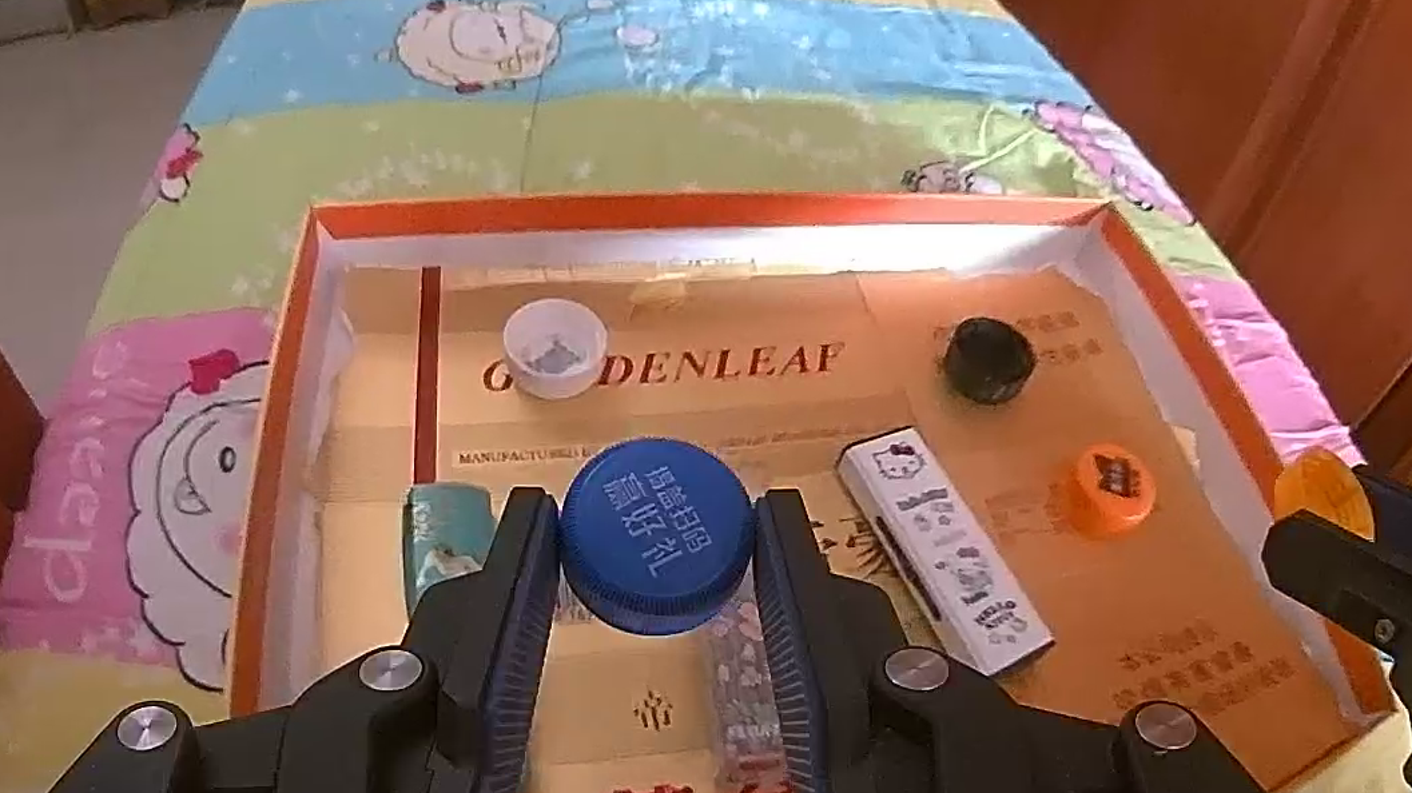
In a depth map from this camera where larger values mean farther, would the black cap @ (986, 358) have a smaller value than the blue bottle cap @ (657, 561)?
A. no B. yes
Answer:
A.
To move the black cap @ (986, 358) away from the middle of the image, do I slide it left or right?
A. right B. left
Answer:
A.
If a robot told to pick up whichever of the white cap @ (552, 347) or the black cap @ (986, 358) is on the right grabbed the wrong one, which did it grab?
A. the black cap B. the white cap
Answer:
B.
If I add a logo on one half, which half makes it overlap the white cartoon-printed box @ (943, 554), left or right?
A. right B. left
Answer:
A.
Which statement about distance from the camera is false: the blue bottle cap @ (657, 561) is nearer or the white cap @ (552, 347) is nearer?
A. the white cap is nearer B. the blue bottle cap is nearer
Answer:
A.
